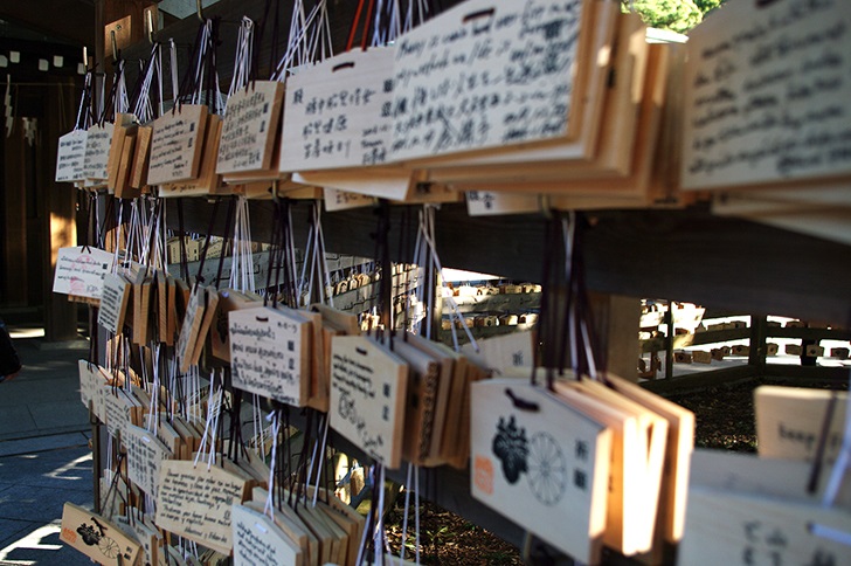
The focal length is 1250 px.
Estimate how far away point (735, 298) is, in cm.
89.3
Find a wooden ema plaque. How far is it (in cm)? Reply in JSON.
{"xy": [624, 461], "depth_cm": 86.9}
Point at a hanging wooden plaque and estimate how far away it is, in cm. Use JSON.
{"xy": [671, 454], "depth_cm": 89.0}
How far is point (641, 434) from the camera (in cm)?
87.2
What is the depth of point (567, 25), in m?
0.836
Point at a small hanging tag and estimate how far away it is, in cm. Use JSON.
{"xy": [368, 397], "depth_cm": 107.0}
